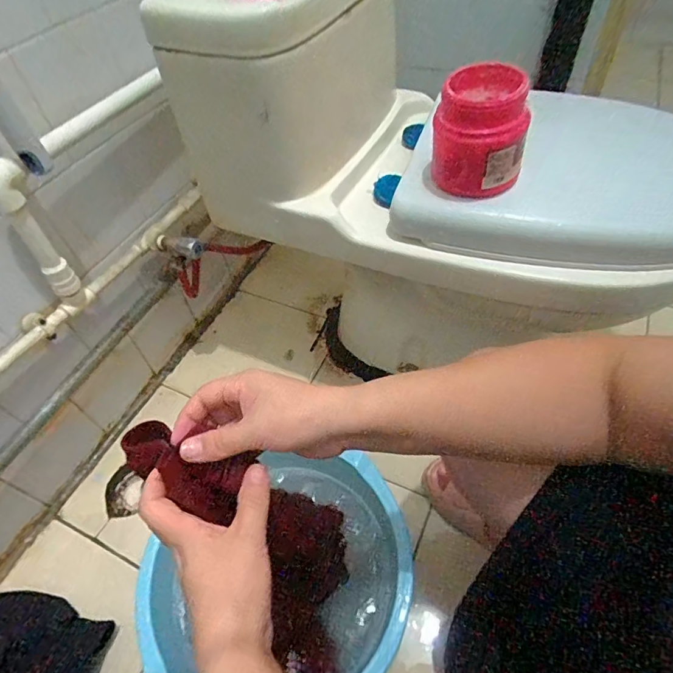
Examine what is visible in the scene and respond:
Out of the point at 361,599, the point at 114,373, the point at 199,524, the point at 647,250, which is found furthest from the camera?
the point at 114,373

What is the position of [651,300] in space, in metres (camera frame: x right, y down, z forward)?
(0.365, -0.042, 0.514)

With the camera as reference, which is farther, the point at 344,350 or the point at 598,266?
the point at 344,350

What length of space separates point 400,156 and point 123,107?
0.384m

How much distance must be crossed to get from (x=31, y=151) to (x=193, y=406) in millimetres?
412

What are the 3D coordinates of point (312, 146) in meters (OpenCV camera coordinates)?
(-0.032, -0.256, 0.597)

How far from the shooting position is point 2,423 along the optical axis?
2.158 ft

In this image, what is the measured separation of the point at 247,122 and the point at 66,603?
0.753 metres

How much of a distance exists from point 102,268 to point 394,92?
1.884 ft

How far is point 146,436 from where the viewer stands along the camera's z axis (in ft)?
1.198

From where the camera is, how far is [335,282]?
3.343ft

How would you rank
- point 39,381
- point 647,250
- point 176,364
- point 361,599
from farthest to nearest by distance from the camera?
point 176,364
point 39,381
point 361,599
point 647,250

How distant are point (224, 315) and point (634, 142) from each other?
85.0cm

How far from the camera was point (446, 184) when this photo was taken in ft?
1.684

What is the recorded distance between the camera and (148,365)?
92.8 cm

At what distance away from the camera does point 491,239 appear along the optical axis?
1.680ft

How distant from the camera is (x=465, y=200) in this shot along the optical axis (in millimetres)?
508

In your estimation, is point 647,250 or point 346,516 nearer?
point 647,250

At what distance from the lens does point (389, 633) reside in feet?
1.737

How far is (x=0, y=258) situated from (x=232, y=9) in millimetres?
442

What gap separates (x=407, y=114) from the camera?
748mm

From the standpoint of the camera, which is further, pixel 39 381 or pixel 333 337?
pixel 333 337

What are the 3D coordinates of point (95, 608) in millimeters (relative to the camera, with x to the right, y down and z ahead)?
(-364, 411, 670)
